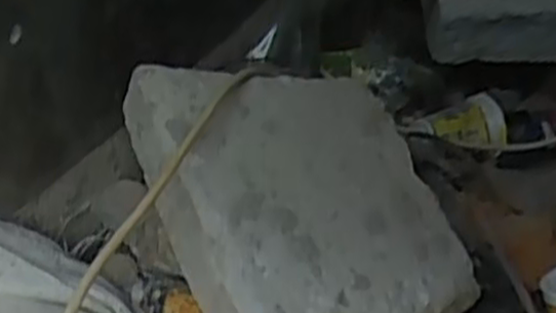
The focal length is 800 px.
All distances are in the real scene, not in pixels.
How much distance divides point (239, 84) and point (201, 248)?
14.6cm

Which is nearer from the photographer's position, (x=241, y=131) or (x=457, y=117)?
(x=241, y=131)

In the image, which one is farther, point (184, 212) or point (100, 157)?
point (100, 157)

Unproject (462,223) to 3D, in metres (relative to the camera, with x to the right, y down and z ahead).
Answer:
(0.161, 0.059, 0.725)

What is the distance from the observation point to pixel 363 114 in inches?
27.24

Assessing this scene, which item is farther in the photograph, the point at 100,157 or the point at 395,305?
the point at 100,157

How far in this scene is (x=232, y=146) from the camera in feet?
1.958

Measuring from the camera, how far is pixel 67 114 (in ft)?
2.028

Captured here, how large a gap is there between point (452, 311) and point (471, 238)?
9.6 centimetres

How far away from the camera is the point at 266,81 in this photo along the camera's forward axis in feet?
2.145

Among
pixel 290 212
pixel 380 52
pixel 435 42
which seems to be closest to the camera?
pixel 290 212

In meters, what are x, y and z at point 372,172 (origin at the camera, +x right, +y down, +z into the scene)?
(0.075, 0.013, 0.654)

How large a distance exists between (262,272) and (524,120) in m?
0.492

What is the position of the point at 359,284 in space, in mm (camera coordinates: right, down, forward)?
(58, 92, 578)

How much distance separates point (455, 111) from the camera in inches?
36.47

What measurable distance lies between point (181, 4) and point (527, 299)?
0.393 metres

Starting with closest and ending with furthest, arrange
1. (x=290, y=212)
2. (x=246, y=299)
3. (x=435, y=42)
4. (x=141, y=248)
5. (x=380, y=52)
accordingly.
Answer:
(x=246, y=299) < (x=290, y=212) < (x=141, y=248) < (x=435, y=42) < (x=380, y=52)

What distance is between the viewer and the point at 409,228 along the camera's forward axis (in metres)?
0.631

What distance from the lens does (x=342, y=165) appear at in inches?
25.34

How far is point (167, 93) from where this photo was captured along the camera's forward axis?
1.950ft

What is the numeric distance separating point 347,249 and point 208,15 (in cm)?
34.4

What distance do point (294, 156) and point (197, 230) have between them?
10.5cm

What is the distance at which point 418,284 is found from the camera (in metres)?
0.599
